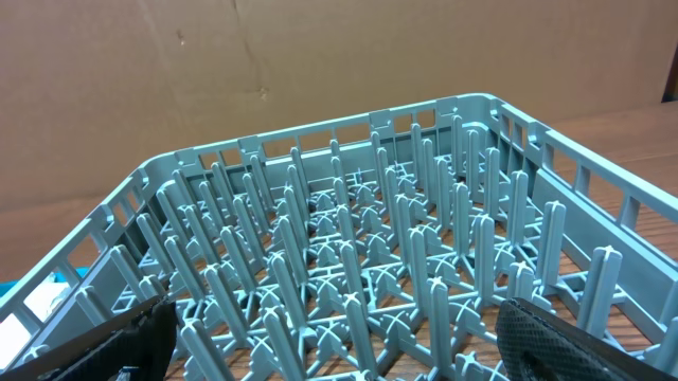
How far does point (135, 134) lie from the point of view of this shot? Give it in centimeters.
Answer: 61.3 centimeters.
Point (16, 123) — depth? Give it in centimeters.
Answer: 60.7 centimeters.
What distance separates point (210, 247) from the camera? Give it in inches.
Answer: 14.9 inches.
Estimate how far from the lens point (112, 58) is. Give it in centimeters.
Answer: 54.9 centimeters.
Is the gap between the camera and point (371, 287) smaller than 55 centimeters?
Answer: Yes.
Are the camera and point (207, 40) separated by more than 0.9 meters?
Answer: No.
